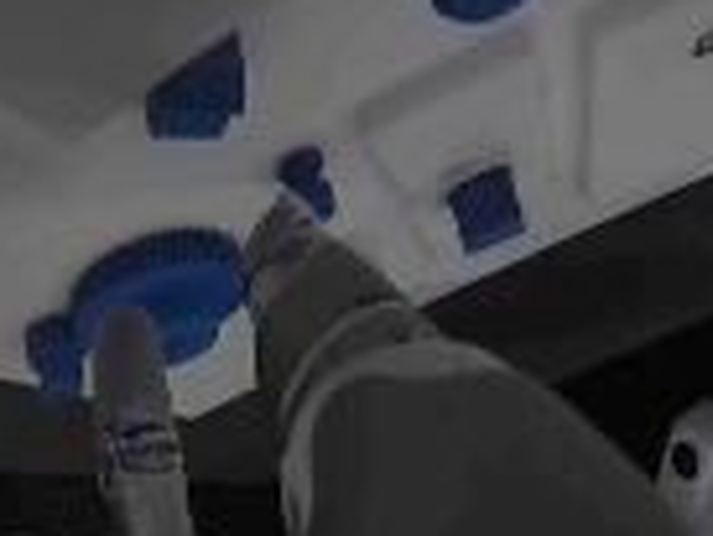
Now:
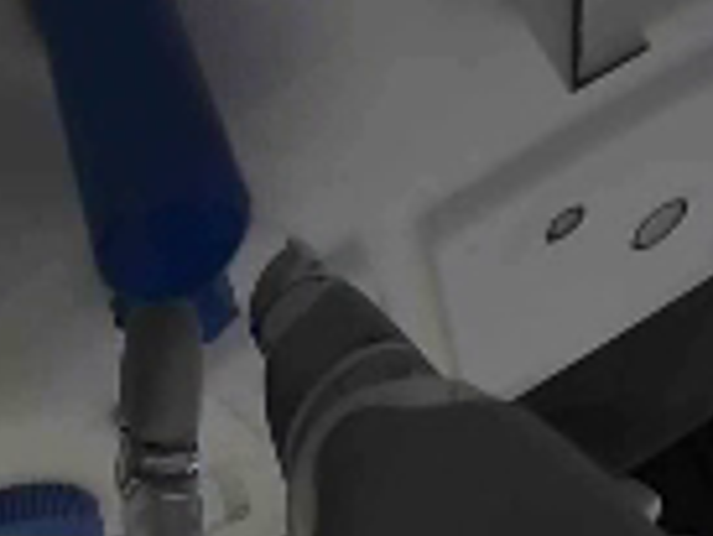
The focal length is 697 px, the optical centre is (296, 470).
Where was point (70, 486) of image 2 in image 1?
[226, 238]
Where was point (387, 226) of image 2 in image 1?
[555, 15]
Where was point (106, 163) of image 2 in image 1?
out of view
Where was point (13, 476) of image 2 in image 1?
[176, 220]
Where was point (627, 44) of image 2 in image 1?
out of view
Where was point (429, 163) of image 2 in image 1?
out of view
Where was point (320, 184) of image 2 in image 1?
out of view
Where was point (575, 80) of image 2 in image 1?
out of view
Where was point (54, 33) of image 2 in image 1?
out of view
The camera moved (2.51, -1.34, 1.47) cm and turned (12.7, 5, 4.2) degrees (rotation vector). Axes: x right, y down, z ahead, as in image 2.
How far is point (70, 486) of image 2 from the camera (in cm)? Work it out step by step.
In image 1: (226, 238)
Lens distortion: too large to triangulate
Depth by eye: about 21.0 cm
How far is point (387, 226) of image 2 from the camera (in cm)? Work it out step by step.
In image 1: (555, 15)
Lens distortion: too large to triangulate
Depth by eye: about 17.2 cm
